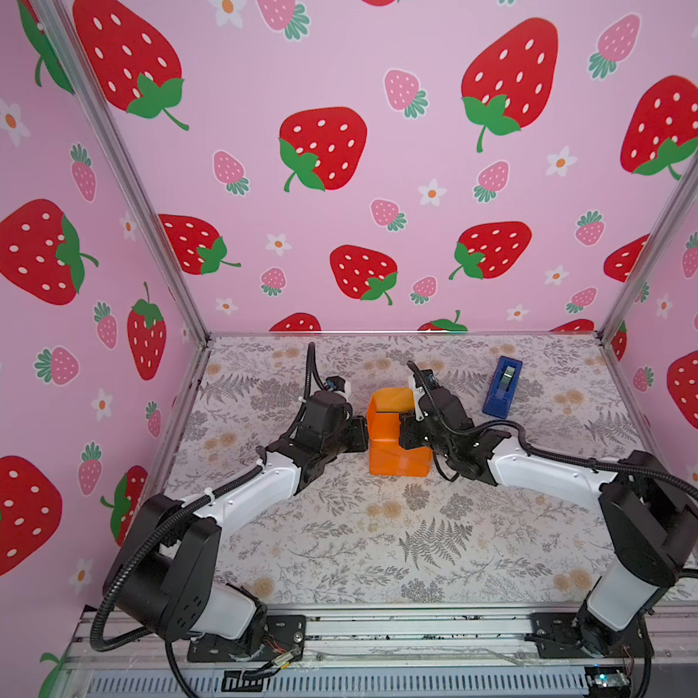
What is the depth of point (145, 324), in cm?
99.2
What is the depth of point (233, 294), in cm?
116.3
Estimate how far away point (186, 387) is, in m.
1.185
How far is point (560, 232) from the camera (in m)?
1.045
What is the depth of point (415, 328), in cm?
126.7
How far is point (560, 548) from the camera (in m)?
0.859
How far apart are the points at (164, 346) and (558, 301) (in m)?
1.061
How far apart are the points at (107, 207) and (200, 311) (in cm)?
34.6
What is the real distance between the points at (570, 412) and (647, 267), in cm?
41.2
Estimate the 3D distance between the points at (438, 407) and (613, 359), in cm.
83.7
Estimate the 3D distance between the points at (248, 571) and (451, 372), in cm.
67.9
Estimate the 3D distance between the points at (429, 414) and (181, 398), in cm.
77.5
